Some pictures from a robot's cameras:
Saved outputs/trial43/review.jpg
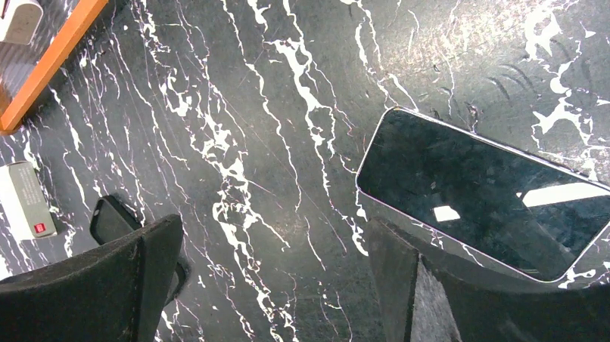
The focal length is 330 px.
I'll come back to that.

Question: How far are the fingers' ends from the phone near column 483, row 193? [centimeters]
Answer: 15.4 cm

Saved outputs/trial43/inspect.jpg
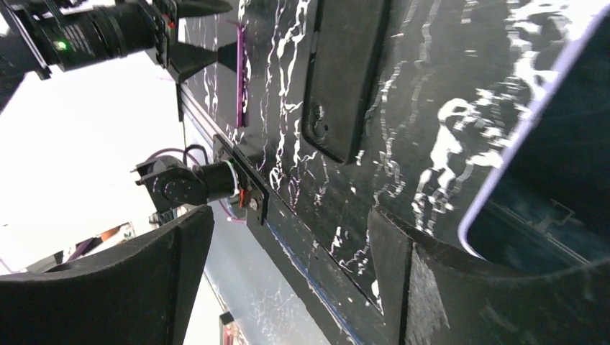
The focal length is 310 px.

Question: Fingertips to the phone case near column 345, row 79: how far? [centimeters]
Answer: 16.4 cm

